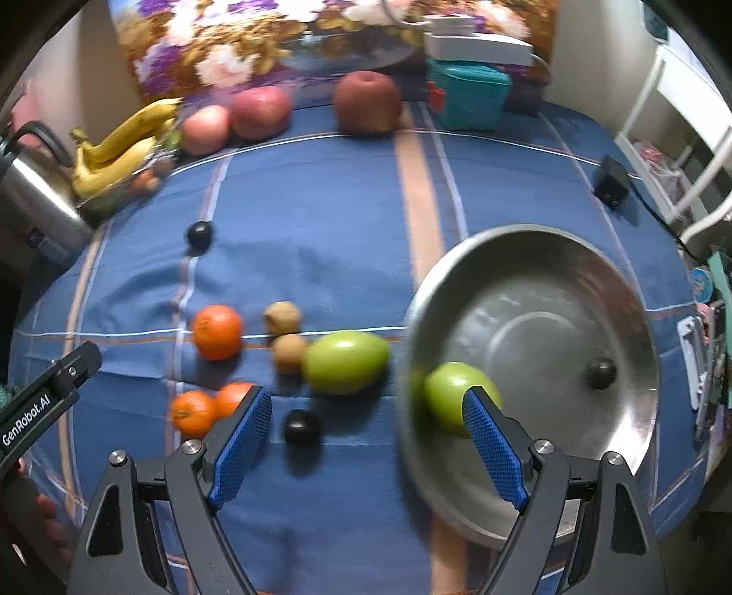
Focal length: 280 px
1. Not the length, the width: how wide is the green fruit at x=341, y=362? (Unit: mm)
50 mm
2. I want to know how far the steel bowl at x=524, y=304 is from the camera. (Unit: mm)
195 mm
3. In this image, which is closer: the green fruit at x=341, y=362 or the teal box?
the green fruit
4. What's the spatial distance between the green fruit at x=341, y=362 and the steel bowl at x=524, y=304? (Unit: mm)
148 mm
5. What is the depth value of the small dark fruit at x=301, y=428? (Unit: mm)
157 mm
